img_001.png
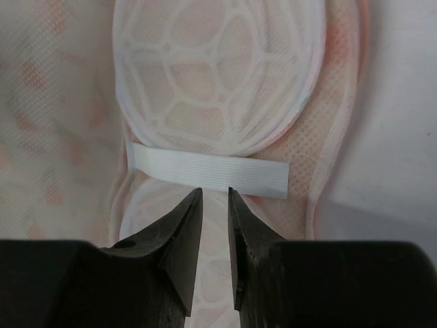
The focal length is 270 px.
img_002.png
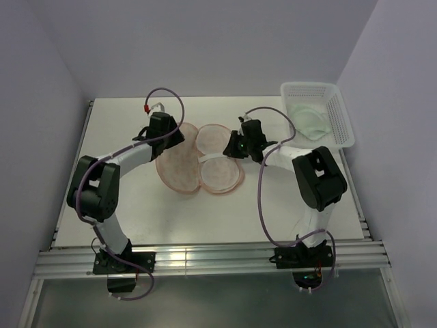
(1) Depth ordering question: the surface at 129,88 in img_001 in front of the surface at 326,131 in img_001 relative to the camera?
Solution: no
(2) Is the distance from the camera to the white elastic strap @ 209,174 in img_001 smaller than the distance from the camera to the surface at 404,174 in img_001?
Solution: no
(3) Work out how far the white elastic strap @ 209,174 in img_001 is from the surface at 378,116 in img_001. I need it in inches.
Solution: about 4.1 inches
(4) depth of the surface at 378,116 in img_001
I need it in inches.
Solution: about 5.5 inches
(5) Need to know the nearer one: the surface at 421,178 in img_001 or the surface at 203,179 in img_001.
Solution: the surface at 421,178 in img_001
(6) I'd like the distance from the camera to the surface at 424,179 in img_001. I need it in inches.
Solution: about 5.2 inches
